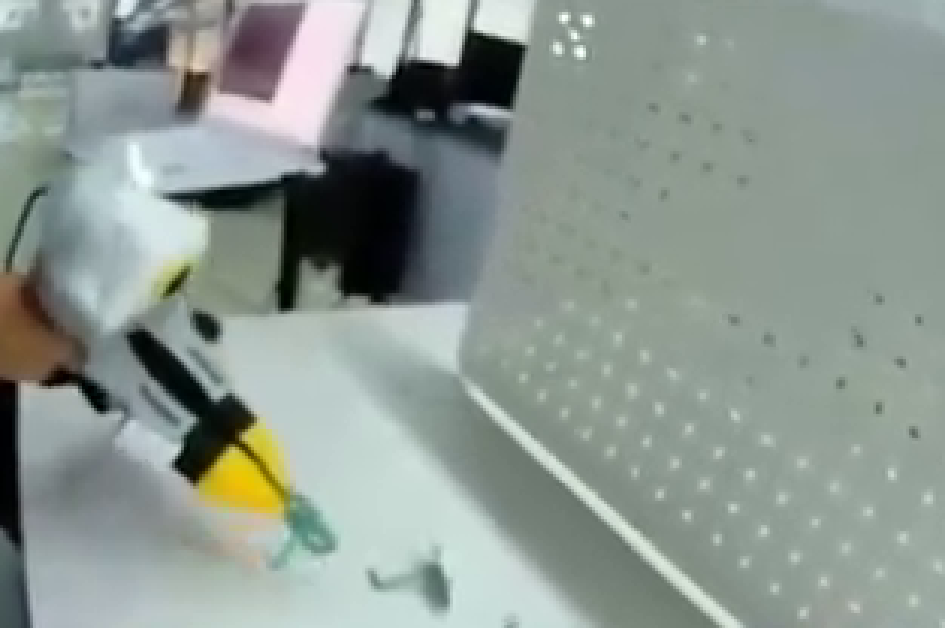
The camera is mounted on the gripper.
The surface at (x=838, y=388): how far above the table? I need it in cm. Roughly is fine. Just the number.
17
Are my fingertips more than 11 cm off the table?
Yes.
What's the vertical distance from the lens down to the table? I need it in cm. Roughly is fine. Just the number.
28
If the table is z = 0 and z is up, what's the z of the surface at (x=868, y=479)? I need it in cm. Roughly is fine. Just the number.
14
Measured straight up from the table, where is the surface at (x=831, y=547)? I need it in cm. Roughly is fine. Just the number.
9
